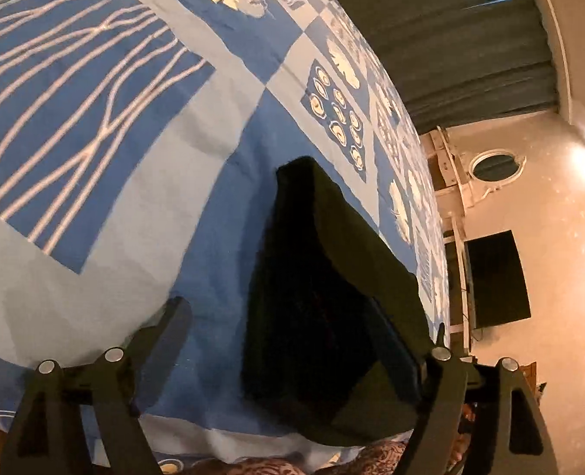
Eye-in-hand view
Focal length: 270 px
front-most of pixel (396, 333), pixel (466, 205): pixel (396, 333)
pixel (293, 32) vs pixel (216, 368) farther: pixel (293, 32)
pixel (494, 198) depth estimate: 2111 millimetres
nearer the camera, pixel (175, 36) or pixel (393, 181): pixel (175, 36)
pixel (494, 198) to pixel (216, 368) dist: 2932 millimetres
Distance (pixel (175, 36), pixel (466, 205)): 2822 millimetres
